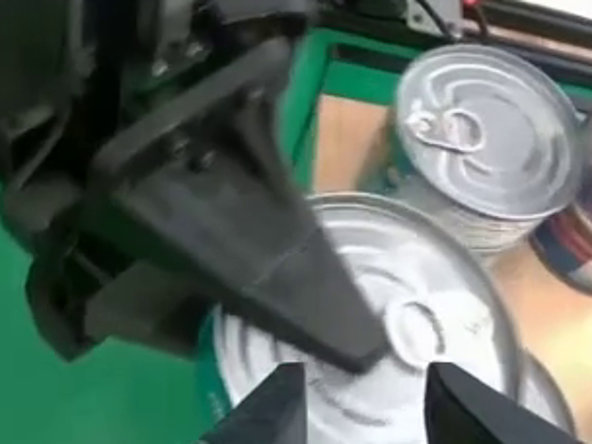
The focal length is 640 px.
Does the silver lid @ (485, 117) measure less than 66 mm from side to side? nope
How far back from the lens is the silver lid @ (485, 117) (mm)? 265
